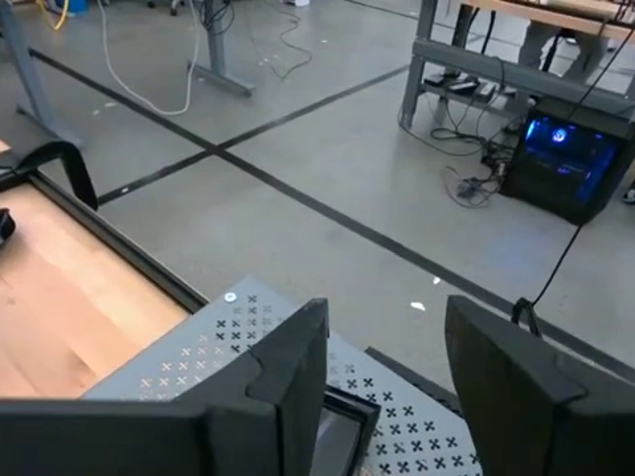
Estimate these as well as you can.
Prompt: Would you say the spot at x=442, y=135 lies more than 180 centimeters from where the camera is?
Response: Yes

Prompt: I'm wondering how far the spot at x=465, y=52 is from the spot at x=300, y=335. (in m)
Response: ~2.588 meters

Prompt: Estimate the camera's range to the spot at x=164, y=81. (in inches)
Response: 121.2 inches or so.

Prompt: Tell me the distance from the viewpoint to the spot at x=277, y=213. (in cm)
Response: Maybe 202.2 centimeters.

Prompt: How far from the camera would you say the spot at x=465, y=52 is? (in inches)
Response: I'd estimate 90.8 inches.

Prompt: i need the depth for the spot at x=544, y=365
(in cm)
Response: Somewhere near 6.7 centimeters.

